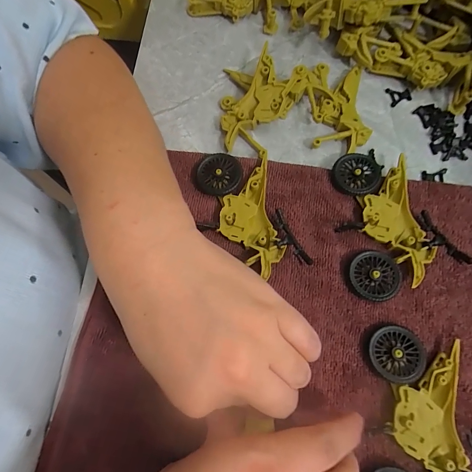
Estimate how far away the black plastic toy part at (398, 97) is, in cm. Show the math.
Endpoints: (390, 105), (411, 97)
True size ≈ 2.2 cm
Size in pixels = √((411 − 390)² + (105 − 97)²) = 22 px
Focal length ≈ 300 px
Depth = focal length × true size ÷ size in pixels = 300 × 2.2 ÷ 22 = 30.0 cm
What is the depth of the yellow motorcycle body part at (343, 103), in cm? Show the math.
Endpoints: (352, 67), (352, 152)
True size ≈ 7.7 cm
Size in pixels = 152 − 67 = 85 px
Depth = focal length × true size ÷ size in pixels = 300 × 7.7 ÷ 85 = 27.2 cm
